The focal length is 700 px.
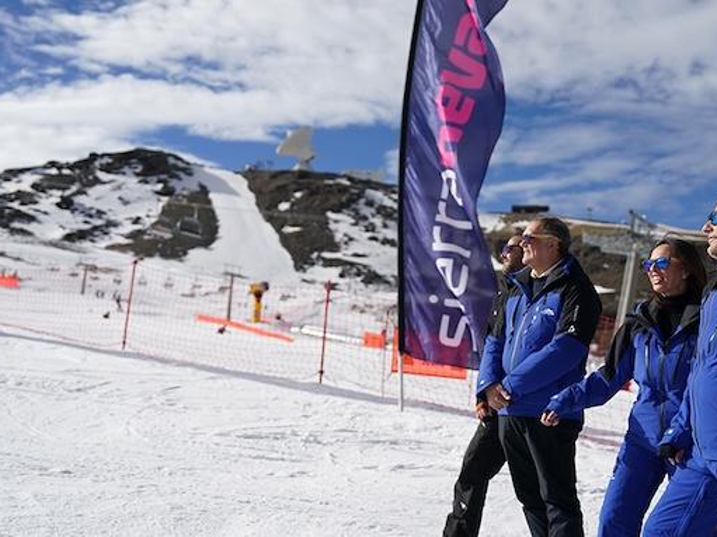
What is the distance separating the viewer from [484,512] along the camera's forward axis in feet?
14.0

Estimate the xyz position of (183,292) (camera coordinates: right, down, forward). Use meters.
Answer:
(-8.27, 1.13, 33.39)

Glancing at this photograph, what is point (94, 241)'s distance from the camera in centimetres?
5954

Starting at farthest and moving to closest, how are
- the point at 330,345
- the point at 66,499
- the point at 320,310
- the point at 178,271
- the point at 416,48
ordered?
the point at 178,271 > the point at 320,310 > the point at 330,345 > the point at 416,48 > the point at 66,499

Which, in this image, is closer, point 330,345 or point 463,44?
point 463,44

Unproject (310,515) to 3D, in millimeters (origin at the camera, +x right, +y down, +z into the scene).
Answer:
(-267, 1390, 3935)

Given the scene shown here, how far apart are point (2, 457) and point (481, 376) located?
3139mm

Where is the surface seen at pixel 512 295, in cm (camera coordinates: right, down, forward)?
(79, 14, 350)

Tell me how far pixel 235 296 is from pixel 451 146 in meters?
27.9

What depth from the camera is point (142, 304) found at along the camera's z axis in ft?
83.7

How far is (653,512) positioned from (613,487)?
28 cm

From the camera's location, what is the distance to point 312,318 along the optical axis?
2639cm

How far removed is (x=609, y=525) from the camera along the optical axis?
9.40ft

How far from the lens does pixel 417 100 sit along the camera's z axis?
21.8ft

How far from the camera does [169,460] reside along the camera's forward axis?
4.90 m

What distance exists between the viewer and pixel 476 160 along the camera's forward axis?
6.35 meters

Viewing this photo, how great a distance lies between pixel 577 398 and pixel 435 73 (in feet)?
14.0

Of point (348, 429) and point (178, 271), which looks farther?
point (178, 271)

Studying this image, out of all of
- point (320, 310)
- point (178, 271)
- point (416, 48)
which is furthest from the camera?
point (178, 271)

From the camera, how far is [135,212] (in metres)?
71.8

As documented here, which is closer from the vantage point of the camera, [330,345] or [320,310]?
[330,345]

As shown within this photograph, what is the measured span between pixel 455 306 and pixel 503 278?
8.94 ft

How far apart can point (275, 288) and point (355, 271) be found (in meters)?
17.4
